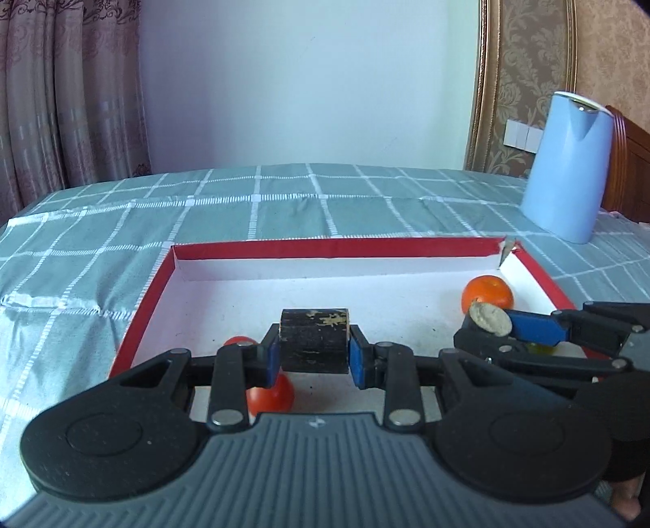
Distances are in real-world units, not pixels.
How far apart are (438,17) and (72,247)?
3.684ft

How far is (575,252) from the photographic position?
32.1 cm

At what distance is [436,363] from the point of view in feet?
0.30

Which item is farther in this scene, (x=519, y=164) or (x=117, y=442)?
(x=519, y=164)

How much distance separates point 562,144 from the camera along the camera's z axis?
32.2cm

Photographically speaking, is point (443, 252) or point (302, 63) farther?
point (302, 63)

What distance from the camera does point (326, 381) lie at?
16.8 centimetres

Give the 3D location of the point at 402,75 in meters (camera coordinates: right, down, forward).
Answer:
(0.284, -0.599, 0.841)

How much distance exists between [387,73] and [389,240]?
85.9cm

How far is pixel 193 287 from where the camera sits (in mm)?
233

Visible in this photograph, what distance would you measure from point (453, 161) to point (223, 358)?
1085 mm

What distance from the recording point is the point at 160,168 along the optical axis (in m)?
1.10

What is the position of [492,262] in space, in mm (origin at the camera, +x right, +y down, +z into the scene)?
(175, 6, 266)

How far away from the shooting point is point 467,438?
48mm

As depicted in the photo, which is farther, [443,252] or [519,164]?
[519,164]

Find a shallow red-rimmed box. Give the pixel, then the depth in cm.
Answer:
(183, 304), 21.5 cm

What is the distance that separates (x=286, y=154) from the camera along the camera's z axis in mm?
1042

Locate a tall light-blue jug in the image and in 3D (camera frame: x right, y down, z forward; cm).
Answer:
(567, 166), at (38.0, -13.7, 32.5)

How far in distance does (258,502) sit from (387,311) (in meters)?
0.20
